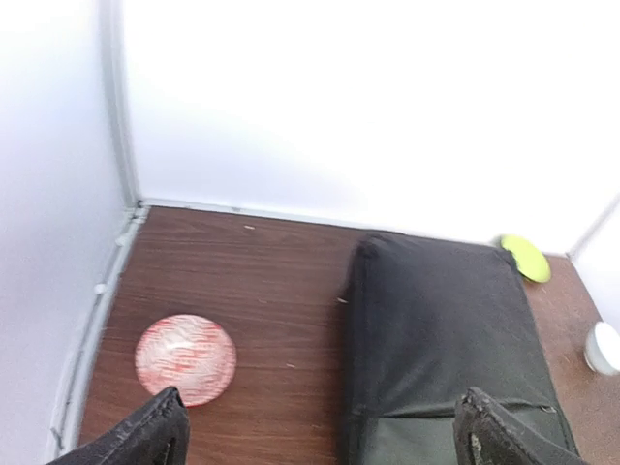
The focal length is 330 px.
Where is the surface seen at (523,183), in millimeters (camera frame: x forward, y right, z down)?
(618, 456, -130)

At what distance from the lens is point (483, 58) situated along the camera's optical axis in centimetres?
43.6

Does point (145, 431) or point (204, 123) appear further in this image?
point (204, 123)

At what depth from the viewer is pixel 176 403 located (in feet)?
0.285

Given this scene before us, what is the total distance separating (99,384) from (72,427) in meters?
0.073

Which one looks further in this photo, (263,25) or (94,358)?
(263,25)

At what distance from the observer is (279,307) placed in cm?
48.8

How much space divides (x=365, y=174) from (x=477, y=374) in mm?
402

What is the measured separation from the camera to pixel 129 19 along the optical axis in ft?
1.174

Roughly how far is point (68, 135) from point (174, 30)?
21.7cm

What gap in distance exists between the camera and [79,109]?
0.349m

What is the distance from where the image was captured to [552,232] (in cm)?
73.0

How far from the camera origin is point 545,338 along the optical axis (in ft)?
1.803

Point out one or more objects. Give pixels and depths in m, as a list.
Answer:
- bag (440, 329): 0.350 m

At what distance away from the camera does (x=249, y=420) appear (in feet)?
1.182

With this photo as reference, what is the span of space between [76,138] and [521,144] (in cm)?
77.9

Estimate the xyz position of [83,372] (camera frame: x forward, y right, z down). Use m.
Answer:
(0.339, -0.318, 0.177)
